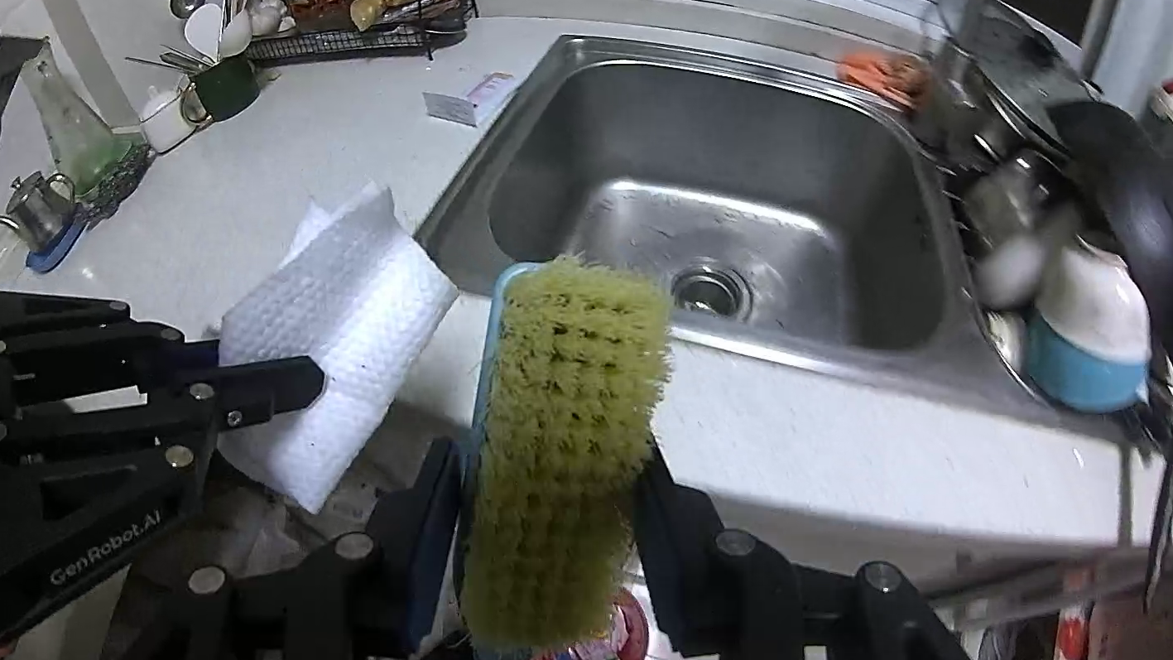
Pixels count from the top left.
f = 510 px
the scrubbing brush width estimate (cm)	3.4
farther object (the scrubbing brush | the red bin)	red bin
